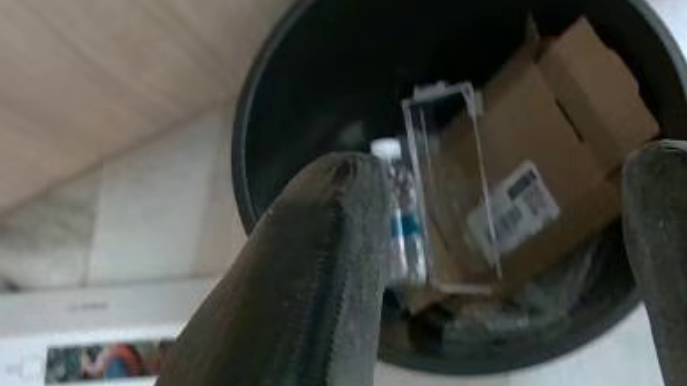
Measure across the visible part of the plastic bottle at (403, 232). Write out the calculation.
Actual size ≈ 13.1 cm
Endpoints: (389, 139), (412, 283)
Size in pixels = sqrt((412 - 389)^2 + (283 - 139)^2) = 146 px
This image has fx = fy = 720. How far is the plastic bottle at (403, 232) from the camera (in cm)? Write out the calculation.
Depth = focal length * actual size / size in pixels = 720 * 13.1 / 146 = 64.6 cm
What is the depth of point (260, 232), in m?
0.073
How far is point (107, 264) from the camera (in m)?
0.713
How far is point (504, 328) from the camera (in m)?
0.580
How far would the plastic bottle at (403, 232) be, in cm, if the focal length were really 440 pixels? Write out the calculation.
Depth = focal length * actual size / size in pixels = 440 * 13.1 / 146 = 39.5 cm
